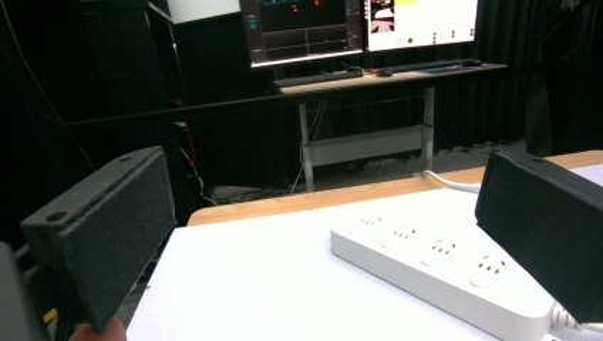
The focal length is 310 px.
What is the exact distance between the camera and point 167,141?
142.2cm

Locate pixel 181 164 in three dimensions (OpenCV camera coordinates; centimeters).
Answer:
(-57.6, -3.2, 147.6)

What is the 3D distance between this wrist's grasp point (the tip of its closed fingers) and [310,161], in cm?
179.2

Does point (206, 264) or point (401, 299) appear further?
point (206, 264)

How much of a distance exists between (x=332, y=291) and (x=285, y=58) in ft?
5.007

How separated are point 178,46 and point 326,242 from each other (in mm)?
1917

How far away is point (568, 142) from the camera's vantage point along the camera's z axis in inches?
46.97

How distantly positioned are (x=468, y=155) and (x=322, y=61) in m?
1.609

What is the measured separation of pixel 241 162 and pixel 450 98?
5.807 ft

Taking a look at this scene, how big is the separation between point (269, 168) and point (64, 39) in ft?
4.168

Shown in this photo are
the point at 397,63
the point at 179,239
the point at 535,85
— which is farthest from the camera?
the point at 397,63

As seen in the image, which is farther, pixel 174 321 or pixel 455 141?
pixel 455 141

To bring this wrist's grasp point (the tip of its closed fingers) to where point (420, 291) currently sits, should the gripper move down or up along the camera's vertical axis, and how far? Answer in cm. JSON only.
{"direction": "down", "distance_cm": 10.9}

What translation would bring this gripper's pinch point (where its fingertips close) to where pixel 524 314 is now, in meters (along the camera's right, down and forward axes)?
(0.151, 0.102, 0.110)

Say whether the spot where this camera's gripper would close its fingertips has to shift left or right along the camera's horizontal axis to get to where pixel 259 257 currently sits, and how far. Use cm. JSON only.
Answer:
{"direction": "left", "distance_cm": 6.1}

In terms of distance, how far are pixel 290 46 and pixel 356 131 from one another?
0.934 metres

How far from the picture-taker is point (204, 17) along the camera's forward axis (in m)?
1.828

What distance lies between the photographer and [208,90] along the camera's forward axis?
1977 millimetres

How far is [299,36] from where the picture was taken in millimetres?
1621

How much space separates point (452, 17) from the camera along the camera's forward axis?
1657mm

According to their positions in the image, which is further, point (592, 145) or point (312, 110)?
point (312, 110)

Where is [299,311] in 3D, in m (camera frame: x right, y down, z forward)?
(-0.002, 0.132, 0.287)

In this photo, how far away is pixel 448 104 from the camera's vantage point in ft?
8.348

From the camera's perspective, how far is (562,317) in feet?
0.758

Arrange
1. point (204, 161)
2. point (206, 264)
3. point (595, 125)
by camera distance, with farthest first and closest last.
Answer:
point (204, 161) → point (595, 125) → point (206, 264)

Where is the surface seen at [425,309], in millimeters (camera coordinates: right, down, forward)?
(111, 123, 273)

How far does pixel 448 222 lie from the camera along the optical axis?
0.399 meters
